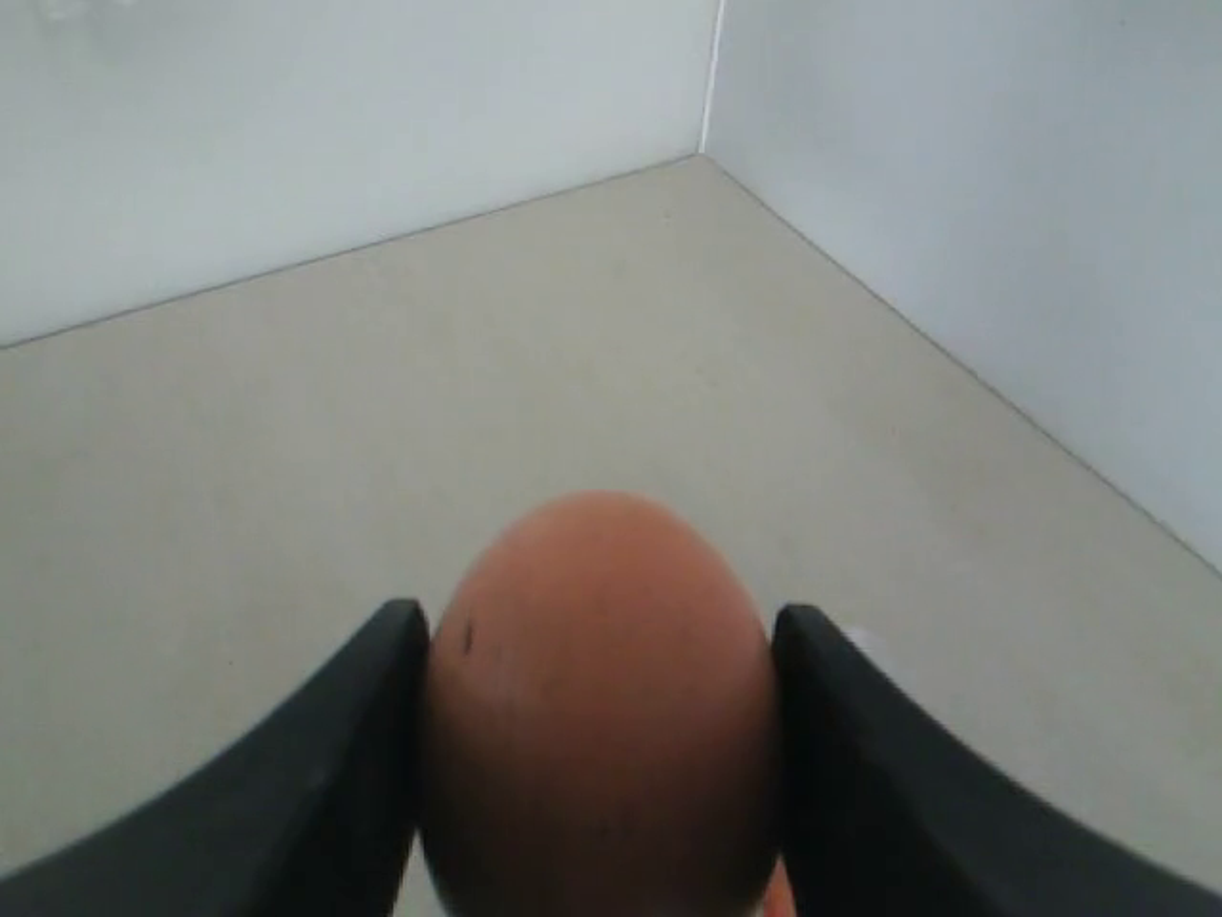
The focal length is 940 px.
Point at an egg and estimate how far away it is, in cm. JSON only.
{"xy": [600, 725], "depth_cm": 8.9}
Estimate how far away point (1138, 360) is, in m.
0.501
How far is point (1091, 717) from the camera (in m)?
0.450
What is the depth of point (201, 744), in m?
0.428
